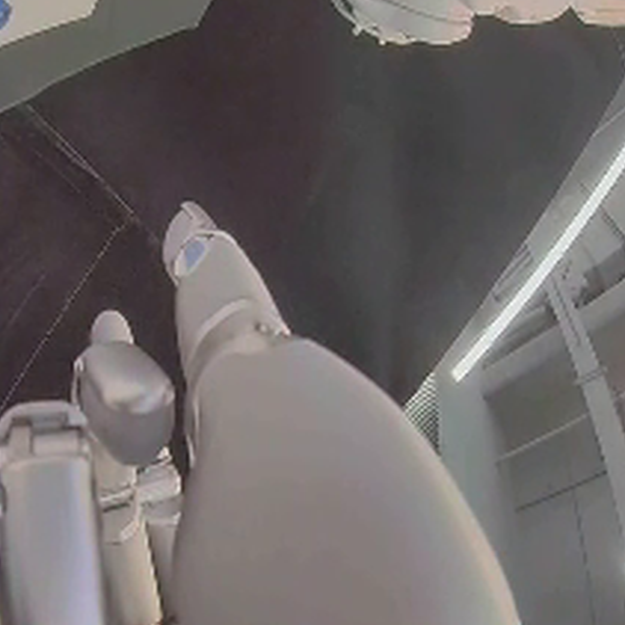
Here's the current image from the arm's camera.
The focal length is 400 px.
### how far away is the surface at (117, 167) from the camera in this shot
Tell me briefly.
95.0 cm or so.

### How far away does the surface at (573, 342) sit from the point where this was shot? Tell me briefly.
253.7 cm from the camera.

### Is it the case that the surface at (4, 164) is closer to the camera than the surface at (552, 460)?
yes

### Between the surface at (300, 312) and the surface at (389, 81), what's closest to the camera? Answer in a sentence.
That would be the surface at (389, 81).

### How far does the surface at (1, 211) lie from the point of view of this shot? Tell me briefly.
Looks like 68.7 cm.

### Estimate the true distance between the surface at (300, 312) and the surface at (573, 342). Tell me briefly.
Roughly 226.0 cm.

